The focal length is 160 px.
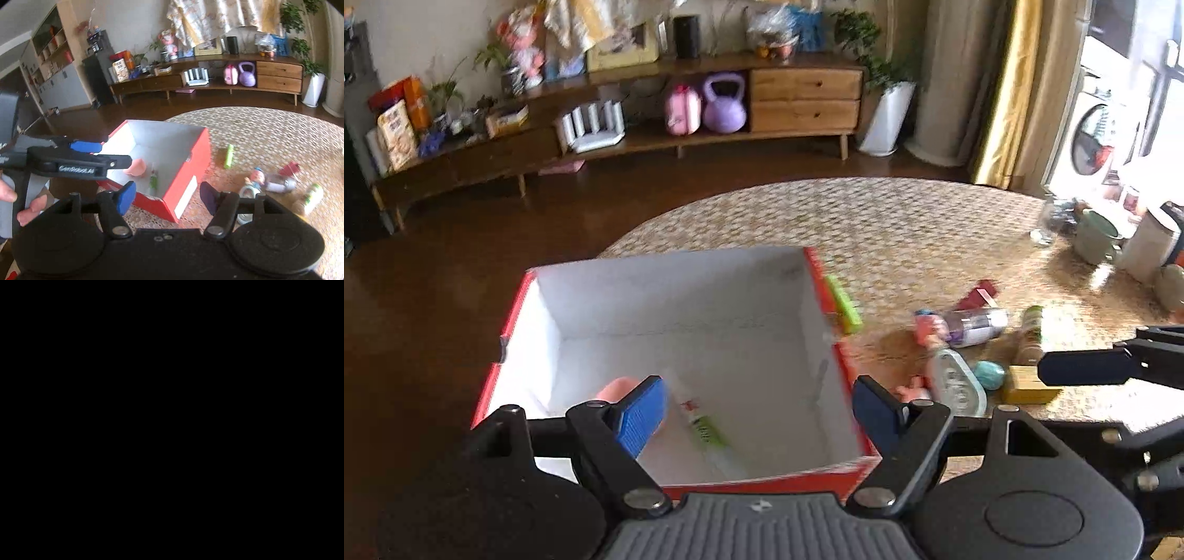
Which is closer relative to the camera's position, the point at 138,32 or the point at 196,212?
the point at 196,212

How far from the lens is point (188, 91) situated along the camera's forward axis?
2.001m

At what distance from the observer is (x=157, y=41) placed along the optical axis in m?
1.738

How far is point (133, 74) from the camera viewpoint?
6.764 feet

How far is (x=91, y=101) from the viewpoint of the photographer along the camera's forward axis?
8.807 ft

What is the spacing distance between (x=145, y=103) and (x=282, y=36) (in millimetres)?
1921

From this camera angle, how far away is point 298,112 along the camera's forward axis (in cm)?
121.7

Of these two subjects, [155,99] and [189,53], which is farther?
[155,99]

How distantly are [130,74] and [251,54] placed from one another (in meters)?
1.660

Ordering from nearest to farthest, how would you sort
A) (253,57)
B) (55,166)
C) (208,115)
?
(55,166), (208,115), (253,57)

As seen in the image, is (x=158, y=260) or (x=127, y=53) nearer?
(x=158, y=260)

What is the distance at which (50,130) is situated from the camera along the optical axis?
2660 mm

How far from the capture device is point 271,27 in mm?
1031

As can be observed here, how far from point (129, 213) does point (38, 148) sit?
11.69 inches

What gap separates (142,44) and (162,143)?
2040 millimetres

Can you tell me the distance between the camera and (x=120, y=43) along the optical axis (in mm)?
2012

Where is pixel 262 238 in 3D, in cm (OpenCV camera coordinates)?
(3.6, 3.5, 4.6)

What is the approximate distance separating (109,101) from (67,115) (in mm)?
1372

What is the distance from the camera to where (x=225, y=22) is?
121.2cm

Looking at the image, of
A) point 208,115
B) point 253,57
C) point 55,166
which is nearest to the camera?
point 55,166

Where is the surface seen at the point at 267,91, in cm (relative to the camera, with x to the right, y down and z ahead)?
(118.6, -65.8, 158.9)

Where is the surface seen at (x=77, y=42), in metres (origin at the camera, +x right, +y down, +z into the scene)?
(-1.631, -1.854, 2.053)

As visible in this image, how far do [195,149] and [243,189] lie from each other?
13.4 cm
